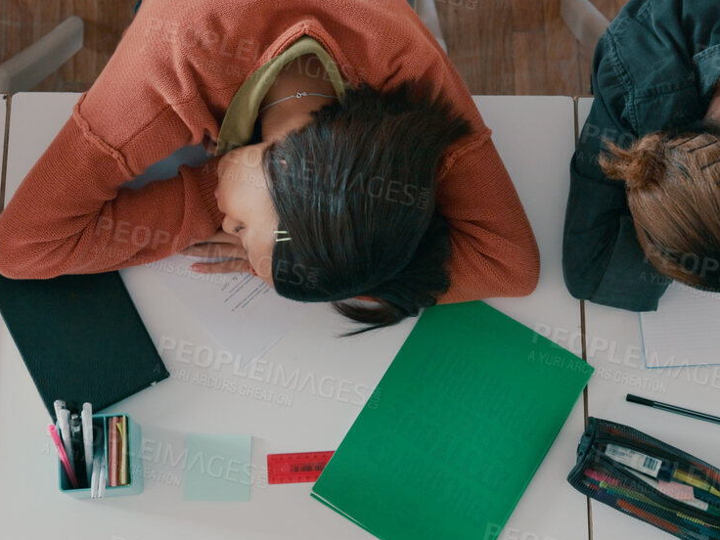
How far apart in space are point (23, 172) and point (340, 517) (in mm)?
662

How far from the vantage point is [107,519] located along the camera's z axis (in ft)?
4.98

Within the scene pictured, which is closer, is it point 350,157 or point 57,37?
point 350,157

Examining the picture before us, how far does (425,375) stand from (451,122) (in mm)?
357

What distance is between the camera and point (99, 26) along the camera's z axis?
243 cm

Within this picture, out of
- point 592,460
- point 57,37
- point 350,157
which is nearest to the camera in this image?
point 350,157

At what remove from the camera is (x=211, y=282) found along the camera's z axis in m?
1.58

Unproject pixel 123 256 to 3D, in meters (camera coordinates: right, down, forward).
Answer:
(-0.33, -0.02, 1.55)

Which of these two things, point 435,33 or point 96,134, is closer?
point 96,134

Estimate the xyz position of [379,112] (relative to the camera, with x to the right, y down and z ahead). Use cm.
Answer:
(2, -19, 135)

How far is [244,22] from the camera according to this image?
1412 millimetres

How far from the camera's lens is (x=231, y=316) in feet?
5.14

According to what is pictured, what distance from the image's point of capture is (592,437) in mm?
1520

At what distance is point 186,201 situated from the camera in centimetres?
155

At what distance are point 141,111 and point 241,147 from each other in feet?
0.46

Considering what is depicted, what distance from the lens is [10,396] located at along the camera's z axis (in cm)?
154

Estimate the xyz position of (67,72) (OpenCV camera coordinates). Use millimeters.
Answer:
(-630, -424, 2384)

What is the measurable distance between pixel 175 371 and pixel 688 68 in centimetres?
80

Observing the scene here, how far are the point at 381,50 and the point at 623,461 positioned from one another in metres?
0.62

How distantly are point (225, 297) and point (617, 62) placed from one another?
0.63 m

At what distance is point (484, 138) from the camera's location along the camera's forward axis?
151 cm

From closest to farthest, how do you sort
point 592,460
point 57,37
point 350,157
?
point 350,157, point 592,460, point 57,37

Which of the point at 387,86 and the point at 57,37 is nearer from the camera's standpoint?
the point at 387,86
